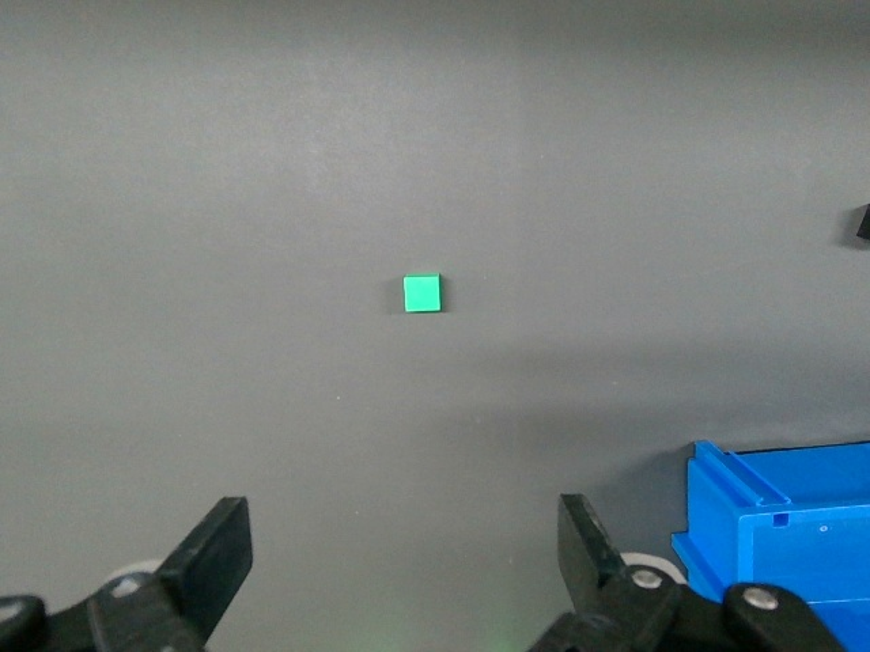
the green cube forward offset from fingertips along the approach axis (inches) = 15.9
